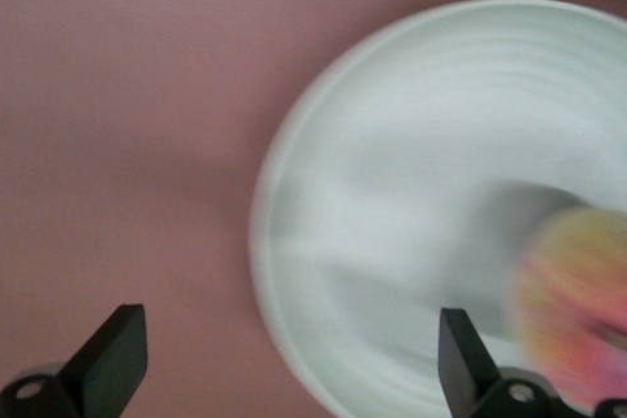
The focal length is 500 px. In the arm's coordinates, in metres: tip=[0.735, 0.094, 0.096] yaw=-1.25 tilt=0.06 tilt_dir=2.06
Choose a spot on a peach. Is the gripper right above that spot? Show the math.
Peach: pixel (617, 315)
Going straight down, the gripper lands at: (317, 235)
Error right in the picture ≈ 0.116 m
Error up in the picture ≈ -0.011 m
Picture right, in the arm's axes = (cos(yaw), sin(yaw)) = (cos(-1.25), sin(-1.25)) = (0.315, -0.949)
Picture up, in the arm's axes = (-sin(yaw), cos(yaw)) = (0.949, 0.315)
Move = error right × picture right + error up × picture up = 0.116 × (0.315, -0.949) + (-0.011) × (0.949, 0.315) = (0.026, -0.114) m
Target = tip + move = (0.735, 0.094) + (0.026, -0.114) = (0.761, -0.020) m
Distance to move = √(0.026² + (-0.114)²) = 0.117 m
Lined up (within 0.02 m)? 0.117 ≥ 0.02, so no
